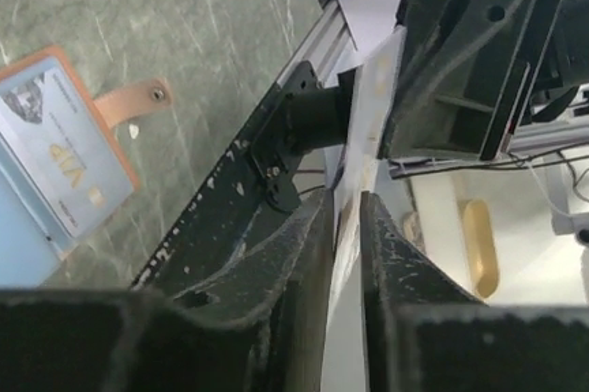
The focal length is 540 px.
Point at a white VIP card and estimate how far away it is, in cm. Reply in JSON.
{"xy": [44, 119], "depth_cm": 29.2}
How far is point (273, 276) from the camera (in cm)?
8.5
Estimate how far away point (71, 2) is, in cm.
33.9
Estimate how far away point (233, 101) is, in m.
0.497
